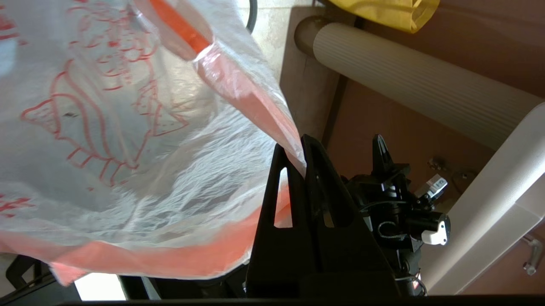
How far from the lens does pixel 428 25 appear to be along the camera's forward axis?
963 mm

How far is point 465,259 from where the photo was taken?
2.276 feet

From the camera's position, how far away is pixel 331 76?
1.31m

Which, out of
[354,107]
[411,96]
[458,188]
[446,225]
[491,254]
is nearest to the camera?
[446,225]

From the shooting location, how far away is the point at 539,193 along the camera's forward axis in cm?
53.8

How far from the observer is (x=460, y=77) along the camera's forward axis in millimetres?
721

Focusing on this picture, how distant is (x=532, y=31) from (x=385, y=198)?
2.360ft

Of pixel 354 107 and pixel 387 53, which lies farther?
pixel 354 107

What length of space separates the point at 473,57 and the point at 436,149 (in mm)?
357

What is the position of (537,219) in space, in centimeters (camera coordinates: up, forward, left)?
(-13.2, 56.6, -54.8)

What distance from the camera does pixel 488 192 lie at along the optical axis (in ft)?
1.80

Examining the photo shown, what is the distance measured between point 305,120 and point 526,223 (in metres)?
0.93

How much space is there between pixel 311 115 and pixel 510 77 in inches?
29.72

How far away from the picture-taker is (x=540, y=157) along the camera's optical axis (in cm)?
47.4

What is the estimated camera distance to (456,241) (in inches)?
25.10

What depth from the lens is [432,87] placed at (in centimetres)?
74.7

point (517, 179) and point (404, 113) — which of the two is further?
point (404, 113)

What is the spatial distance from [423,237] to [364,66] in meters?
0.56

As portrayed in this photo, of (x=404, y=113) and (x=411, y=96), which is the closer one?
(x=411, y=96)

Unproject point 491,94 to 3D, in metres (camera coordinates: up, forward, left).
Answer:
(0.152, 0.683, -0.549)

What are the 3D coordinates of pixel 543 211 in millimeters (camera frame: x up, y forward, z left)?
(-112, 553, -547)

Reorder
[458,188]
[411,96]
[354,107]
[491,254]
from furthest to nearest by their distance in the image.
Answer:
[354,107] > [458,188] > [411,96] > [491,254]

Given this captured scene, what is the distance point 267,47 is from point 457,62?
2.122ft
